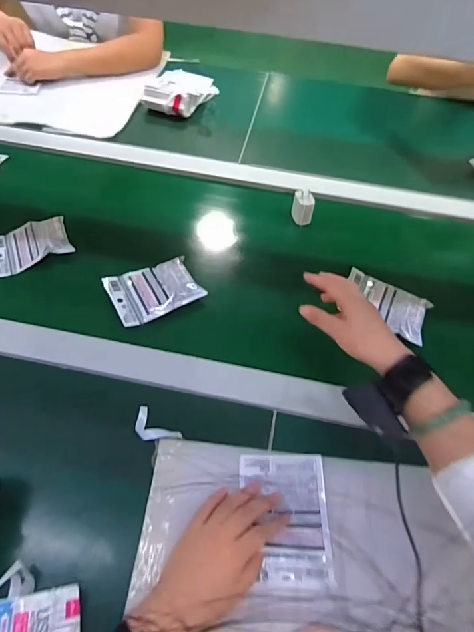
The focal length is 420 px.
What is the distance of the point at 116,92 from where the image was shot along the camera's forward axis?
1009mm

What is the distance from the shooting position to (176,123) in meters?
0.913

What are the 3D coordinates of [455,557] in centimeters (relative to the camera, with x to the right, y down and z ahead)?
(20.0, 22.1, 38.0)

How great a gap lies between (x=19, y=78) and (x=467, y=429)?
1091 millimetres

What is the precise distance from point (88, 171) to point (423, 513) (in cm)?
114.7

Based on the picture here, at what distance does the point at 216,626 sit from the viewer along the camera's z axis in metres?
0.375

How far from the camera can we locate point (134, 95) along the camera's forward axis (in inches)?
39.97

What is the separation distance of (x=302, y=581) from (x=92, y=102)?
1.037 m

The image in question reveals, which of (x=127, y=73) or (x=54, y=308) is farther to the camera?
(x=127, y=73)

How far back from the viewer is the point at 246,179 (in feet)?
2.644

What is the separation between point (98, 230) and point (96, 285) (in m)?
0.686

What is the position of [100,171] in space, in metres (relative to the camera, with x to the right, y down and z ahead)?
(-0.396, -0.419, 1.204)

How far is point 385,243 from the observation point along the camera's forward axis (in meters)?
1.189

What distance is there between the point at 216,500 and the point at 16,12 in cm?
133.3

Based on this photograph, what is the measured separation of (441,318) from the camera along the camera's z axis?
108.3 centimetres

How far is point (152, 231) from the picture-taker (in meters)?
1.411

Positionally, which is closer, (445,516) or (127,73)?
(445,516)

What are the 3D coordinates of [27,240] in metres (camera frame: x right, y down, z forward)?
(-0.349, -0.126, 0.693)

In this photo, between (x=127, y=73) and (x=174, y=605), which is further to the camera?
(x=127, y=73)

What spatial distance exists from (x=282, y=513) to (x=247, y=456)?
0.074 m

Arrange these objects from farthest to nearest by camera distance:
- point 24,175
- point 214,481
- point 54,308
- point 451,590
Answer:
1. point 24,175
2. point 54,308
3. point 214,481
4. point 451,590

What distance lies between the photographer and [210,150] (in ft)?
2.910

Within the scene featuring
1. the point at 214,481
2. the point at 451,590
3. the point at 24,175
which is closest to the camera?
the point at 451,590
